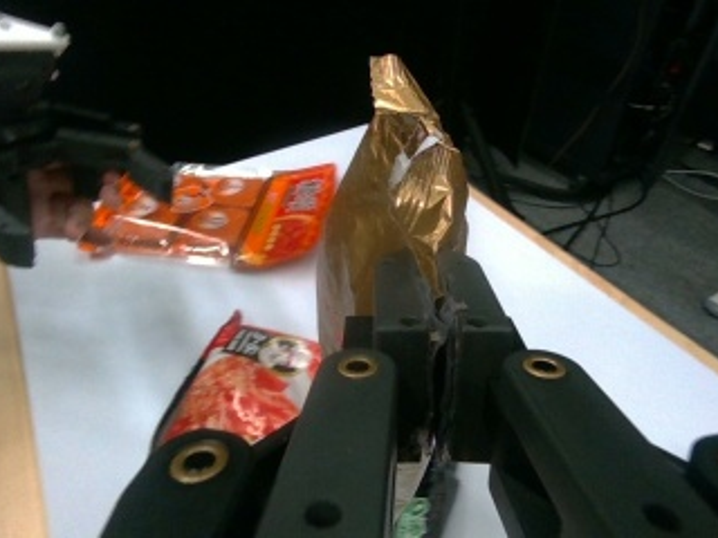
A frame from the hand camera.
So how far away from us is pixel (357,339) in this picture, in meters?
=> 0.089 meters.
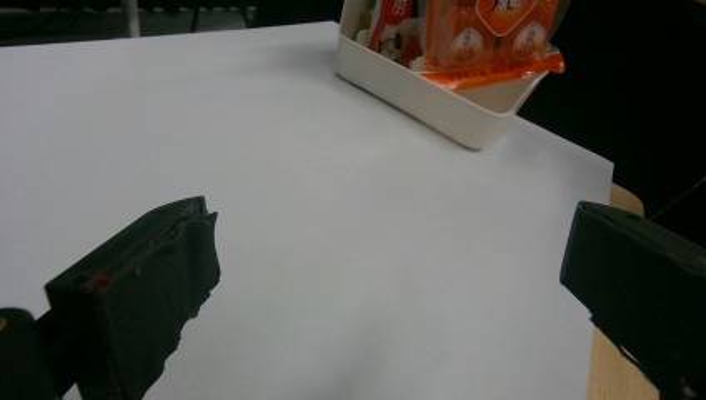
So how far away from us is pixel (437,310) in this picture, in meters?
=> 0.222 meters.
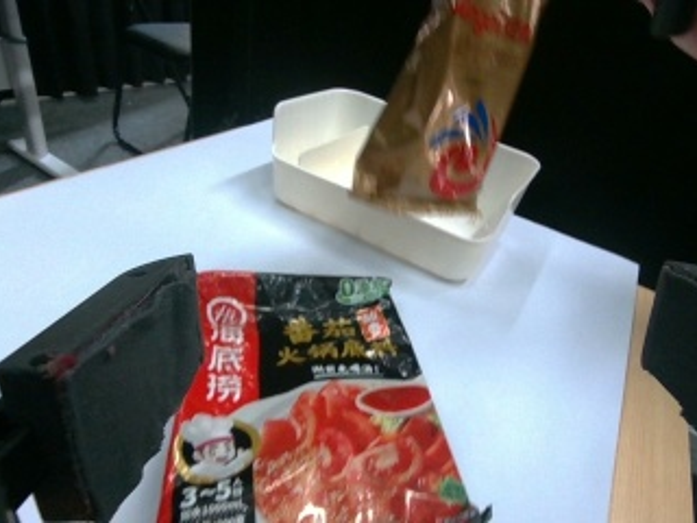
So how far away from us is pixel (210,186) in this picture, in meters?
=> 0.482 meters.
